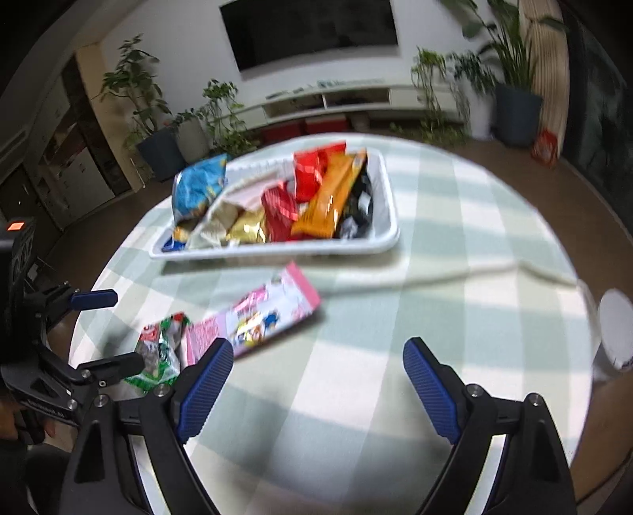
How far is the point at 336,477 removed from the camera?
10.6 centimetres

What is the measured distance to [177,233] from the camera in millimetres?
253

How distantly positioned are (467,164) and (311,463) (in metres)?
0.406

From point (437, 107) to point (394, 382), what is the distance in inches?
75.76

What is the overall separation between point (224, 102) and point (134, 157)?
1.429 m

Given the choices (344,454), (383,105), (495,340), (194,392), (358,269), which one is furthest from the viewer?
(383,105)

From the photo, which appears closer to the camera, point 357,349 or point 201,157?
point 357,349

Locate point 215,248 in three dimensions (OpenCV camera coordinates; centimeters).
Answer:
(-10.4, -2.7, 23.1)

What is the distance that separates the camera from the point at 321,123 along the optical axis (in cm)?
168.6

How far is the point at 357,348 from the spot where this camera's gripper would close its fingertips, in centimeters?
4.2

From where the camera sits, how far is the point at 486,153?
1.246m

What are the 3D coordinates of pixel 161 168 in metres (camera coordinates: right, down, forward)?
(-1.577, -1.071, 1.906)

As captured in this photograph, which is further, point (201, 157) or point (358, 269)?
point (201, 157)

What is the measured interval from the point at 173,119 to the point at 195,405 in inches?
103.74

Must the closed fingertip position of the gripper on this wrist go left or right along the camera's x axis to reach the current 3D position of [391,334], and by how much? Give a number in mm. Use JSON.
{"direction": "right", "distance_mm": 51}

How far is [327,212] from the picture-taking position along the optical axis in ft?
0.658

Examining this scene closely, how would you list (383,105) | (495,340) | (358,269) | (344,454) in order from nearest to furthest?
(344,454) < (495,340) < (358,269) < (383,105)

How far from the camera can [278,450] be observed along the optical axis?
0.400 feet

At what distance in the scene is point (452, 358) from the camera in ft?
0.451

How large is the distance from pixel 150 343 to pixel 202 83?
239.2 centimetres

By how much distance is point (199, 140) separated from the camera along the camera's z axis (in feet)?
5.835

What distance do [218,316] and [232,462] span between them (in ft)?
0.364

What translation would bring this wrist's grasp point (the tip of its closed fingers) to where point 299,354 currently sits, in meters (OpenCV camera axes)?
(-0.014, 0.019, 0.035)

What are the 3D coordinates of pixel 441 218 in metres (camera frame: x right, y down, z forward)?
(0.129, -0.059, 0.225)

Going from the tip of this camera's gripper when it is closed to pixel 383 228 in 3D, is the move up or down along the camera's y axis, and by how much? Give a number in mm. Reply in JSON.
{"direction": "up", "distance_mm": 75}

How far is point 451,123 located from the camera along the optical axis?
146.4cm
